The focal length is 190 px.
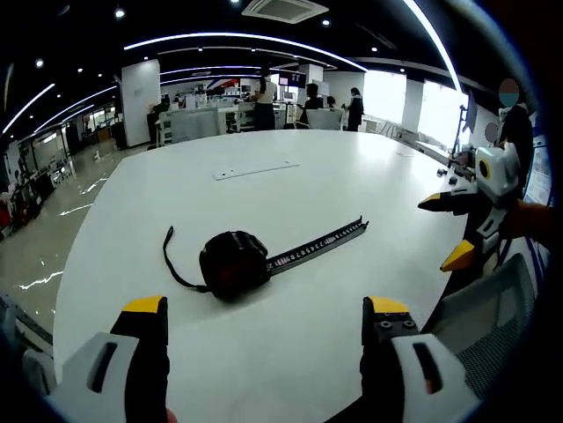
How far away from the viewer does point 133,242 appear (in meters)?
0.290

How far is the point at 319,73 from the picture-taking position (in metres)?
5.323

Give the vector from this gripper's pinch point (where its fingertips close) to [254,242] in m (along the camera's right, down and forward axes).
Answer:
(-0.028, -0.023, 0.108)

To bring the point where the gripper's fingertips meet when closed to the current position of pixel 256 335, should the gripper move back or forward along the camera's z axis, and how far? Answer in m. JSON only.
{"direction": "forward", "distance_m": 0.076}

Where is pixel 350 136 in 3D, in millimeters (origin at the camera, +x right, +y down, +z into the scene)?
(581, -591, 1254)

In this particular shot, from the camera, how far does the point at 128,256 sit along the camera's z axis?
0.858 ft

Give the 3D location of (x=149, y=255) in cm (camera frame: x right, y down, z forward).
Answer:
(-22.3, 7.4, 27.4)

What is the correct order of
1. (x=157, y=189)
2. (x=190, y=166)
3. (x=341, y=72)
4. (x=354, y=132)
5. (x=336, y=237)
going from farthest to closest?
(x=341, y=72) → (x=354, y=132) → (x=190, y=166) → (x=157, y=189) → (x=336, y=237)

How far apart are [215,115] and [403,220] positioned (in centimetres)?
164.2

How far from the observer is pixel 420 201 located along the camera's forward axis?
49.3 centimetres

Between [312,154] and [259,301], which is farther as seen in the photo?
[312,154]

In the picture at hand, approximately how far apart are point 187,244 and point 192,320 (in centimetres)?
14.5

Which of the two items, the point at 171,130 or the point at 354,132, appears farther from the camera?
the point at 354,132

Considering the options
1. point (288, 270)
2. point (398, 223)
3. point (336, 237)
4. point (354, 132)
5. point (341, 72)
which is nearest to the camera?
point (288, 270)

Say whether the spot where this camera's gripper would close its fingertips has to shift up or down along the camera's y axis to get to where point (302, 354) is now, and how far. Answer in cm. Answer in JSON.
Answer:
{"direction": "down", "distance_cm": 10.7}

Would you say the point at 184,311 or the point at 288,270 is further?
the point at 288,270

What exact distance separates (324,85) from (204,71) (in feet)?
13.459

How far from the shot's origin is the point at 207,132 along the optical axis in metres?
1.462

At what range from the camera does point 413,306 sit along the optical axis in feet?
0.684

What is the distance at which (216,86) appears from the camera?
16.760 ft

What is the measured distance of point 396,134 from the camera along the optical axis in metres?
4.470

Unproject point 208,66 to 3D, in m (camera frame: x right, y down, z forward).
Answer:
(-2.251, -4.969, 4.547)

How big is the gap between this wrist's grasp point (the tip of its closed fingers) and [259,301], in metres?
0.132

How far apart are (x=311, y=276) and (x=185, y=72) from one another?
7072mm

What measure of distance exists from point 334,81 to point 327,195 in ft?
25.182

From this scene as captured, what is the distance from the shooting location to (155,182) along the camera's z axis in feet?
1.623

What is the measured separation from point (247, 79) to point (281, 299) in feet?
23.390
